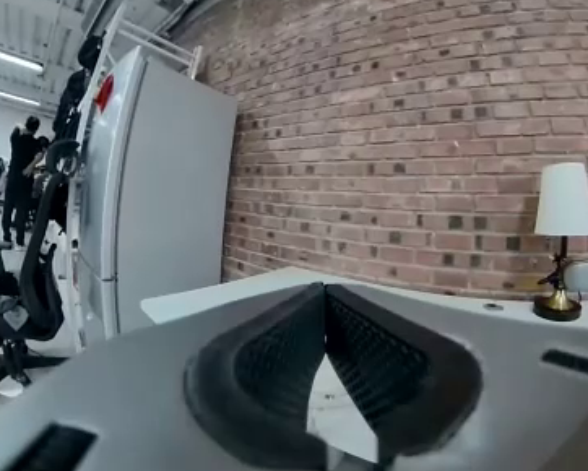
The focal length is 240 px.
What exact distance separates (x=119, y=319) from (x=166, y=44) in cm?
148.9

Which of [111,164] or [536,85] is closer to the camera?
[536,85]

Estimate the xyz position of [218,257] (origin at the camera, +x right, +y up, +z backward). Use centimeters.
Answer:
(-35.0, -10.9, -116.3)

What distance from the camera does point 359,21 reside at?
2.397ft

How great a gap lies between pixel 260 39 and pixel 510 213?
1401 mm

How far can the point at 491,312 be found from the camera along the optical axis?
1.737 ft

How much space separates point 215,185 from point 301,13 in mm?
959

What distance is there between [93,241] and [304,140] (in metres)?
0.90

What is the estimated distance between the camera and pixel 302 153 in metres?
0.95

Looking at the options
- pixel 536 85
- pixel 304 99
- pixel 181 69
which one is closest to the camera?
pixel 536 85

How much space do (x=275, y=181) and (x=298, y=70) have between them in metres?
0.52

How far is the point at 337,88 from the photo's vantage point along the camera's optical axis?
0.83 meters

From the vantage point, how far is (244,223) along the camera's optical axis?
3.855 feet

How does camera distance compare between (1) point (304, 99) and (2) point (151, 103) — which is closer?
(2) point (151, 103)

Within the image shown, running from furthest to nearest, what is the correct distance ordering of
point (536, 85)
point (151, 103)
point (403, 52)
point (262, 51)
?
point (262, 51), point (151, 103), point (403, 52), point (536, 85)

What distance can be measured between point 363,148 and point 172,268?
876 mm

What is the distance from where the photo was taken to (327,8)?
0.81 m

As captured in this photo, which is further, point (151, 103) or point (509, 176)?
point (151, 103)

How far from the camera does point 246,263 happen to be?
1184 millimetres

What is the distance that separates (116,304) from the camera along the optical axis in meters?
0.81

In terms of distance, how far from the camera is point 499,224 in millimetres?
585

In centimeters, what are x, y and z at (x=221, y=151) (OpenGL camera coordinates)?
(-34.0, 37.1, -106.7)

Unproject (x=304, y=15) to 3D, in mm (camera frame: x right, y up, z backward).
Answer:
(30, 1053, -879)
